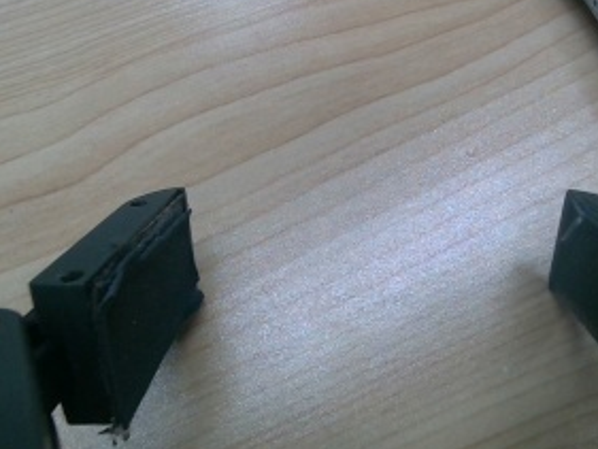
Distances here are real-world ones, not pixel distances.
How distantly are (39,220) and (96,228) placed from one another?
48 mm

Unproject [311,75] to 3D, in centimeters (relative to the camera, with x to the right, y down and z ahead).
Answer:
(0.4, -4.2, 12.9)

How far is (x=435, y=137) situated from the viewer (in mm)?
118

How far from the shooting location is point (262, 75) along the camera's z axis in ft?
0.426

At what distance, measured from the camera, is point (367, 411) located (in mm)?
92

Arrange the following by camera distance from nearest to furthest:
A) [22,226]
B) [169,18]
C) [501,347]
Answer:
1. [501,347]
2. [22,226]
3. [169,18]

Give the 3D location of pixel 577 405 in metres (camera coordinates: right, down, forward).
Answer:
(0.057, 0.037, 0.089)

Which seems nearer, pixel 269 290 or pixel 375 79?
pixel 269 290

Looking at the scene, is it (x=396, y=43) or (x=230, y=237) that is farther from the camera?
(x=396, y=43)

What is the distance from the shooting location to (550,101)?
0.396 ft

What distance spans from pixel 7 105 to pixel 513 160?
0.442 ft

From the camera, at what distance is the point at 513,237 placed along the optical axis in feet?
0.345

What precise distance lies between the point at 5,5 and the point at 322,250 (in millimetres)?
125

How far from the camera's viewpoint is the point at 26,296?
10.8 centimetres

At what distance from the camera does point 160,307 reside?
3.21 inches

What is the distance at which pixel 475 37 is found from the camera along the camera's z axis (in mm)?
131

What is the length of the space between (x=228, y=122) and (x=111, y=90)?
35 millimetres

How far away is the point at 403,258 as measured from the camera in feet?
0.345

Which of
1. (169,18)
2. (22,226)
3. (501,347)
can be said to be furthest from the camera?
(169,18)

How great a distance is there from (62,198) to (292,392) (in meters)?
0.073

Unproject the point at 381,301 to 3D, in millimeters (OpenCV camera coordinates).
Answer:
(19, 17, 101)

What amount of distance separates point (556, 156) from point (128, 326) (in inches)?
4.17

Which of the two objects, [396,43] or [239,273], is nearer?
[239,273]
